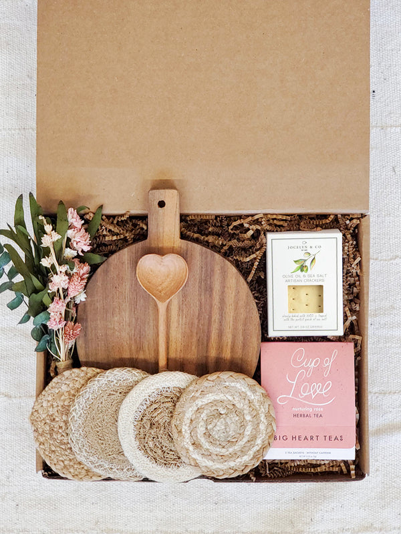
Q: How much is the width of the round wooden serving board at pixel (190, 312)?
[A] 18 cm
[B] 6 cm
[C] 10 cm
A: A
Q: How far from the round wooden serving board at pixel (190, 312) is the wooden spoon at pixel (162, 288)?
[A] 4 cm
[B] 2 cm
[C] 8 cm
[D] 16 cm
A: A
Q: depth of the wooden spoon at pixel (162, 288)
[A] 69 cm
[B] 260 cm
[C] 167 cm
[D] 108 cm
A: A
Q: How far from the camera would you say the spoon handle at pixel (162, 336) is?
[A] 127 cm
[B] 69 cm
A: B
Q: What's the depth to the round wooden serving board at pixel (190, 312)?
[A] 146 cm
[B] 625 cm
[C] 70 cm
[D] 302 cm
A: C
